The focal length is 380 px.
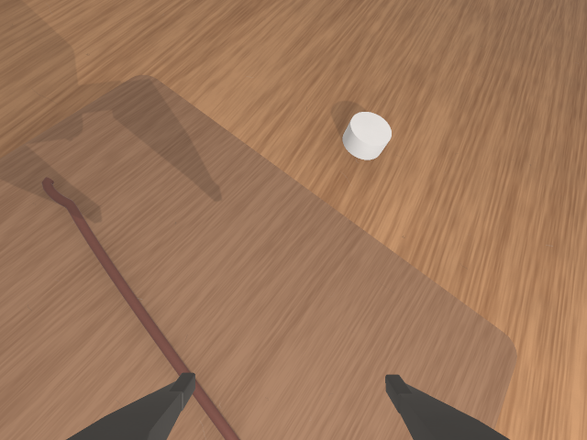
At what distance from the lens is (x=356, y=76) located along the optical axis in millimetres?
424

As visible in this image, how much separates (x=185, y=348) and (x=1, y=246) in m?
0.145

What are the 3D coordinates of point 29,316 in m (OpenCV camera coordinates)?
(-0.170, 0.062, 0.238)

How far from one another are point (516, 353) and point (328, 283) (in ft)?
0.530

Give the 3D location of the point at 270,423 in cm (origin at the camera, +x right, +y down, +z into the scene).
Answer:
(-1.5, 13.1, 24.3)

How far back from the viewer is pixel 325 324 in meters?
0.283

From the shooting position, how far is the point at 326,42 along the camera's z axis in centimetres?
44.0

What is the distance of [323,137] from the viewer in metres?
0.370

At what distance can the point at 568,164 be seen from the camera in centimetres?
43.6

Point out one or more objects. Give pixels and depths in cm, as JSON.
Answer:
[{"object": "cap", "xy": [366, 136], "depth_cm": 35.3}]

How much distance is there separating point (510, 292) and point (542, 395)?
0.266ft

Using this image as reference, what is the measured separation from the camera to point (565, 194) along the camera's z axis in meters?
0.411

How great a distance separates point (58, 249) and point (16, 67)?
0.185 m

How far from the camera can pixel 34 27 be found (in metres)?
0.351

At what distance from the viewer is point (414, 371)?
28.2 centimetres
